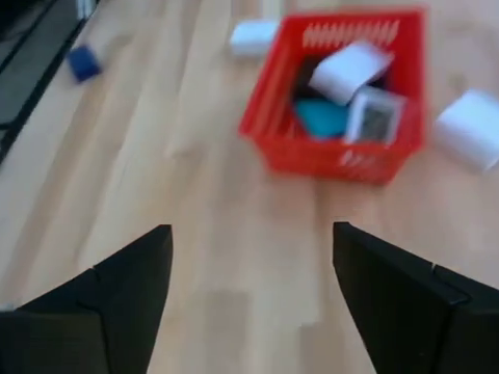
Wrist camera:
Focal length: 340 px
**hey, in this photo is the white charger block at (482, 125) on the left or right side of the small green charger block at (323, 115)?**
right

**Would moving the gripper ahead by 300 mm carry its fingertips past the small green charger block at (323, 115)? (yes/no)**
yes

